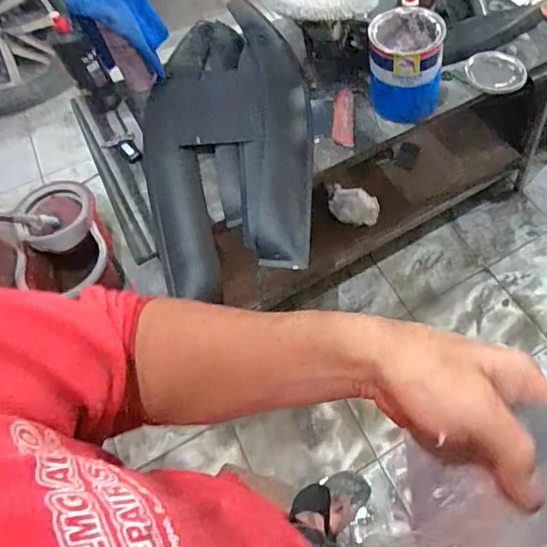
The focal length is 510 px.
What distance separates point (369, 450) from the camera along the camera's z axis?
147.8 cm

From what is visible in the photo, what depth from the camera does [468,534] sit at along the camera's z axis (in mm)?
301

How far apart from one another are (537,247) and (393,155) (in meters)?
0.610

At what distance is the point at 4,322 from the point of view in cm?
31.5

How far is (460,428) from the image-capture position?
0.269 meters

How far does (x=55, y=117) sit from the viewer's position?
2554 mm

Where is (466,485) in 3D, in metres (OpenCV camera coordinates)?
(0.113, 0.120, 0.298)

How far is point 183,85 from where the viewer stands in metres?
1.410

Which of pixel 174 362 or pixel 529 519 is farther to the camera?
pixel 174 362

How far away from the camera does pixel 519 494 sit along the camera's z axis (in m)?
0.269

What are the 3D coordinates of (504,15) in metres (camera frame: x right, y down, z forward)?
(0.673, -0.752, 1.321)

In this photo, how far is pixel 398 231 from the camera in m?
1.625

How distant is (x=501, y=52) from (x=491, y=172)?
0.606 metres

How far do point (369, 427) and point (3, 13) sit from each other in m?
2.369

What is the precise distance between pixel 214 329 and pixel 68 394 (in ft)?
0.324

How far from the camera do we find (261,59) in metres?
1.446

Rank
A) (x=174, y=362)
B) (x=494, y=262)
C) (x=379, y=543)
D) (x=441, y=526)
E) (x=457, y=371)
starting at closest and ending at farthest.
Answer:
(x=457, y=371) → (x=441, y=526) → (x=174, y=362) → (x=379, y=543) → (x=494, y=262)

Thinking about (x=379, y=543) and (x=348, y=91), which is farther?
(x=379, y=543)

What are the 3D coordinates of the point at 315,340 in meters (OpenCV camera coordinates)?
(0.029, 0.040, 0.329)

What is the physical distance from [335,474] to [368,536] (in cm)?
17.1

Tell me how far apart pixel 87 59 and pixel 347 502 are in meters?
1.340

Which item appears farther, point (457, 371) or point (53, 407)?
point (53, 407)

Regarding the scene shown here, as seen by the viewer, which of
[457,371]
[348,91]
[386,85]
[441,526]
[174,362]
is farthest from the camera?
[348,91]
